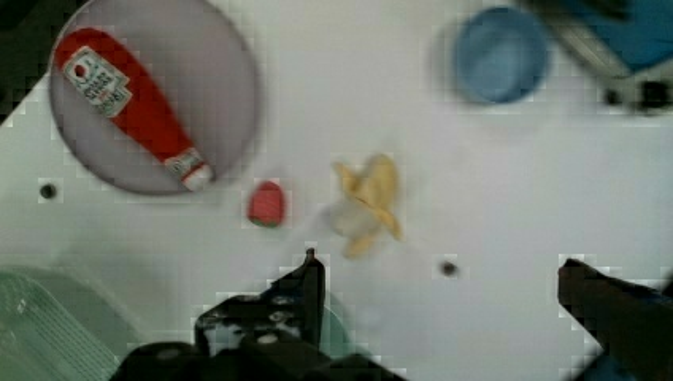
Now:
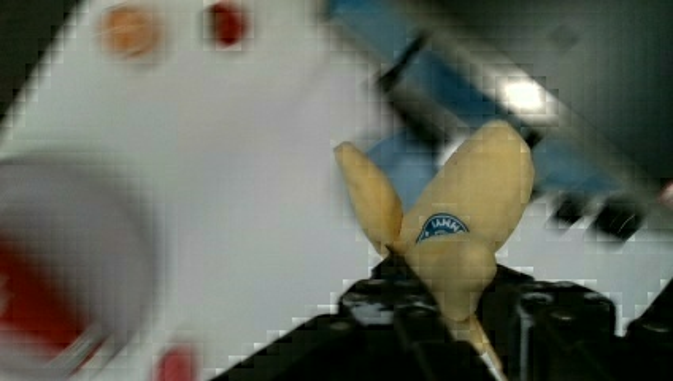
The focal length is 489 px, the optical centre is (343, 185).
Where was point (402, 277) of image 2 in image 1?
on the gripper
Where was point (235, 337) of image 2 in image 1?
out of view
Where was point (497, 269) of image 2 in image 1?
on the gripper
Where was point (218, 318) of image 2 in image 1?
out of view
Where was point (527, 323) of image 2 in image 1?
on the gripper
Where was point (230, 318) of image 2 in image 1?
out of view
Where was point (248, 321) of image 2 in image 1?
out of view
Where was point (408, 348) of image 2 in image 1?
on the gripper
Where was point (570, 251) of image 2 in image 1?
out of view
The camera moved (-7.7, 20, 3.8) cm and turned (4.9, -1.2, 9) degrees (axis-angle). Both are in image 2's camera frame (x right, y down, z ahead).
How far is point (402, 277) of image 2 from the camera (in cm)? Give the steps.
In image 1: it moves with the camera, so can't triangulate
Estimated depth ≈ 14.1 cm
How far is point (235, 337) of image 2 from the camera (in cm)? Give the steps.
In image 1: out of view, so can't triangulate
Estimated depth ≈ 52.4 cm
